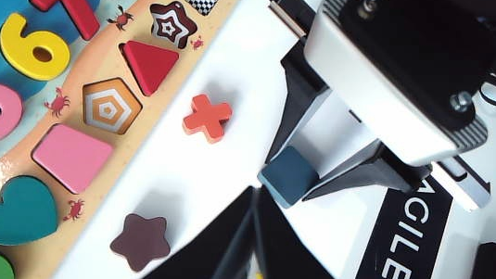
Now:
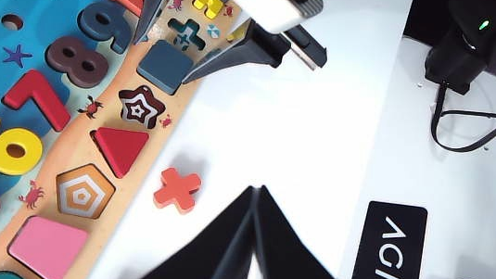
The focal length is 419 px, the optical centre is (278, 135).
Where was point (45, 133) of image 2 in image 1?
[73, 40]
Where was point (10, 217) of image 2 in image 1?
[35, 122]
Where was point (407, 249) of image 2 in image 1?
[434, 205]
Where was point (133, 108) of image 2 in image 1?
[164, 25]
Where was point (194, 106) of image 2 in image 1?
[228, 30]
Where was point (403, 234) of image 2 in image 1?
[432, 190]
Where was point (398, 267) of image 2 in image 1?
[422, 221]
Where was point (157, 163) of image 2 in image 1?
[186, 86]
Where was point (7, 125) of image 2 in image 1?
[35, 27]
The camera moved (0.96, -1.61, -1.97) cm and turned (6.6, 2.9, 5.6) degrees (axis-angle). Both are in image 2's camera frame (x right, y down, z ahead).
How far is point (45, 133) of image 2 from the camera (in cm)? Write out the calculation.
Same point in image 1: (73, 40)
Lens distortion: small
Without the rotation = (73, 40) rotated by (-6.6, -2.9, -5.6) degrees = (44, 109)
Parallax in y = 109 − 133 = -24 px
Pixels from centre = 109 − 135 = -26 px
Depth = (focal length × move down − pixels from centre × move ahead) ÷ parallax = (419 × (-1.61) − (-26) × (-1.97)) ÷ (-24) = (-674.59 − 51.22) ÷ (-24) = -725.81 ÷ (-24) = 30.2 cm
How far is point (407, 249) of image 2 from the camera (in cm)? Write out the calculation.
Same point in image 1: (434, 205)
Lens distortion: small
Without the rotation = (434, 205) rotated by (-6.6, -2.9, -5.6) degrees = (422, 239)
Parallax in x = 422 − 407 = 15 px
Pixels from centre = 422 − 278 = 144 px
Depth = (focal length × move right − pixels from centre × move ahead) ÷ parallax = (419 × 0.96 − 144 × (-1.97)) ÷ 15 = (402.24 − (-283.68)) ÷ 15 = 685.92 ÷ 15 = 45.7 cm
